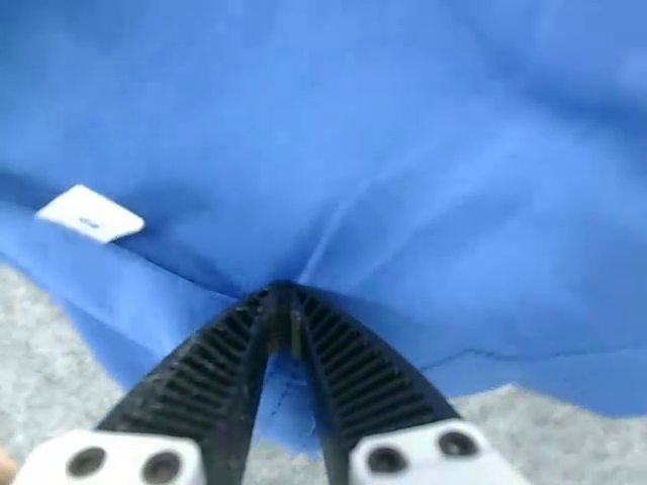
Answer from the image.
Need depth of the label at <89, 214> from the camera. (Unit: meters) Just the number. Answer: 0.127
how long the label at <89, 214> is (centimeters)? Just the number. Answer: 2.3
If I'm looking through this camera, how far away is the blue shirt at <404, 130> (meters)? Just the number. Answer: 0.116
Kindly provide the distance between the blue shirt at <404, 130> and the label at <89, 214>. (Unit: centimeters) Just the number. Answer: 8.8
